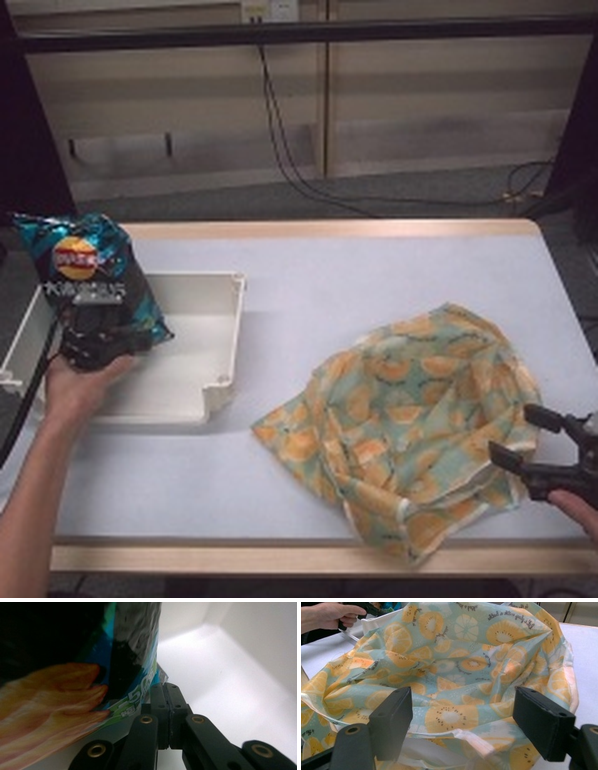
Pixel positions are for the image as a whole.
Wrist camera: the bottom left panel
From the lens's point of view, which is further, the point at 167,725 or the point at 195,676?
the point at 195,676

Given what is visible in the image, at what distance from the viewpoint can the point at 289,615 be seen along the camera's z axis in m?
0.127

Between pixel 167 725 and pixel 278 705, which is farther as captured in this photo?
pixel 278 705

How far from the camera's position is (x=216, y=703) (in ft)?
0.451

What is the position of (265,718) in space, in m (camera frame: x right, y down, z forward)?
(0.104, 0.029, 0.134)

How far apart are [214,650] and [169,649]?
0.050 m

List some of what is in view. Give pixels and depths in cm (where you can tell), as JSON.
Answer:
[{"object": "white tray", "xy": [227, 672], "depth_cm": 15.5}, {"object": "chip bag", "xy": [133, 646]}]

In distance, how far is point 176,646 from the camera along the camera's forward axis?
166mm

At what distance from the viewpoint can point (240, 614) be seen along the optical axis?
0.159m

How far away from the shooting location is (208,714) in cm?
13.2

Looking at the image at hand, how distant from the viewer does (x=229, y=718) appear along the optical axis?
13.2 centimetres

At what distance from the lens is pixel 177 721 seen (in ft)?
0.255

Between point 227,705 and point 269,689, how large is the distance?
0.171ft

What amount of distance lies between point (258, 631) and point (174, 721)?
14.1 centimetres

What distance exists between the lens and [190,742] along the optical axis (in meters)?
0.065

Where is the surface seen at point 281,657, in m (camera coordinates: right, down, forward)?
(0.124, -0.027, 0.141)

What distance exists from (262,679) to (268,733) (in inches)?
2.13
